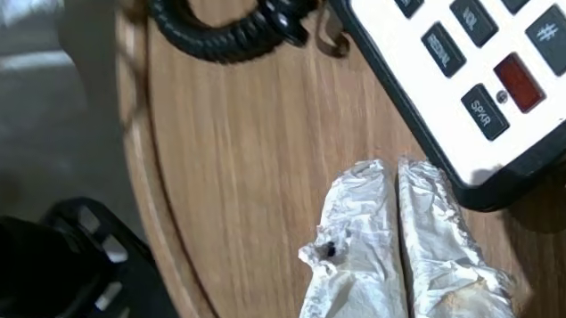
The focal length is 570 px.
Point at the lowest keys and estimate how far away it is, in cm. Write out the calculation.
Position in the image: (519, 80)
Edge pixels: (502, 59), (535, 106)
Apparent span = √((535 - 502)² + (106 - 59)²) = 57 px
True span ≈ 1.5 cm
Depth = focal length · true span / apparent span = 570 · 1.5 / 57 = 15.0 cm
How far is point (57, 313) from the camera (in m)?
0.527
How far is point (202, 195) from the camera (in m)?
0.286
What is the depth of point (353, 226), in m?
0.101
